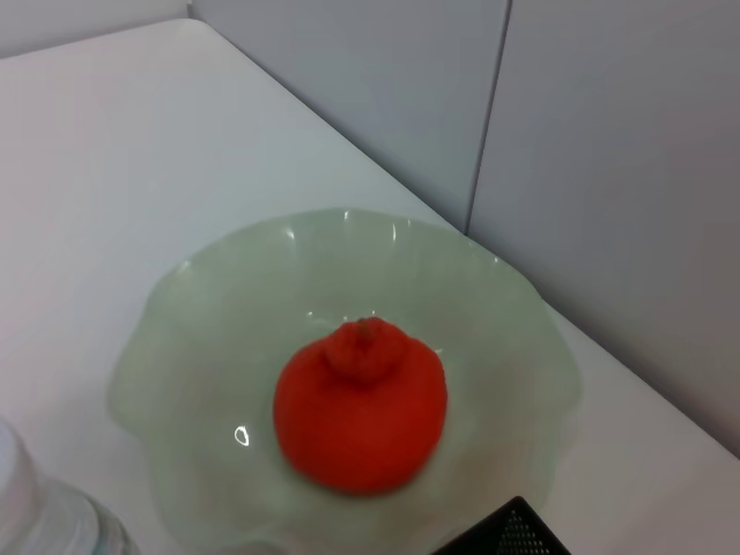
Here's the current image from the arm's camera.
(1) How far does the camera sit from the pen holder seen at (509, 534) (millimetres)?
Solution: Approx. 228 millimetres.
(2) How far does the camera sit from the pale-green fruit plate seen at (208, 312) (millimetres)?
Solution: Approx. 374 millimetres.
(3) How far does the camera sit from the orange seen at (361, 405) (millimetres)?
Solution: Approx. 318 millimetres.
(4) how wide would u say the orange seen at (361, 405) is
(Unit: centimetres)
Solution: Approx. 8.1 centimetres.
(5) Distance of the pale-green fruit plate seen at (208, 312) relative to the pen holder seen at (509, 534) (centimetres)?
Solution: Approx. 20.8 centimetres.
